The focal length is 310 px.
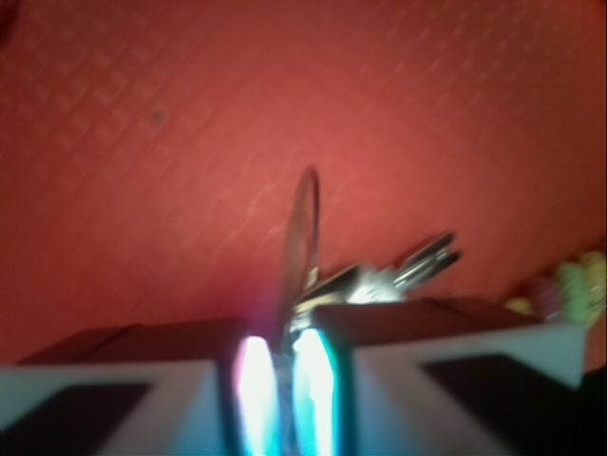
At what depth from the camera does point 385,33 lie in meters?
0.103

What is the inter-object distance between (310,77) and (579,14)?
12.5cm

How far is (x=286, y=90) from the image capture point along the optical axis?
99 mm

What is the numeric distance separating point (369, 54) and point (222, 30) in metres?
0.049

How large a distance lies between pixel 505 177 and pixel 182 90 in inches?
4.39

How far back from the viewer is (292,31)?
10.0cm

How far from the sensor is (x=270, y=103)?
0.099m

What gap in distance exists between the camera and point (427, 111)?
0.103 m

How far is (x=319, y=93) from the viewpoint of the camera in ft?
0.329

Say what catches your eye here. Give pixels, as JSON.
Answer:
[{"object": "silver keys", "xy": [380, 278]}]

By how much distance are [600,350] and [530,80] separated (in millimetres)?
100

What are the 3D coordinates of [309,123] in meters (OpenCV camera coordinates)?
(0.007, -0.035, 0.100)

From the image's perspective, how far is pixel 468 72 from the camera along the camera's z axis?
105mm

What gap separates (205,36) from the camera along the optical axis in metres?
0.098

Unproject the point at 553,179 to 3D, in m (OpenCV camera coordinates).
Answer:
(0.096, -0.019, 0.106)
